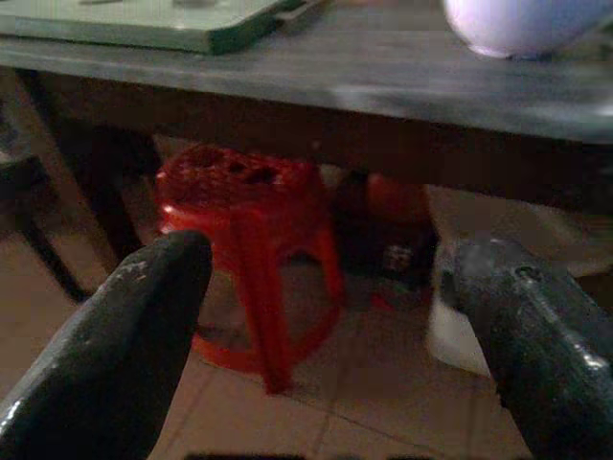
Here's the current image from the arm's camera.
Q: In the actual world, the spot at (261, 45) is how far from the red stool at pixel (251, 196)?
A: roughly 10.6 in
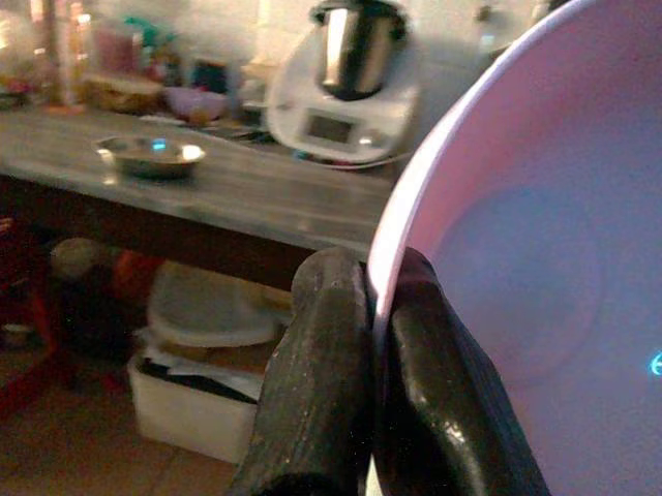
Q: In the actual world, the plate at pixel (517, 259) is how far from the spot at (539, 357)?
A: roughly 1.3 in
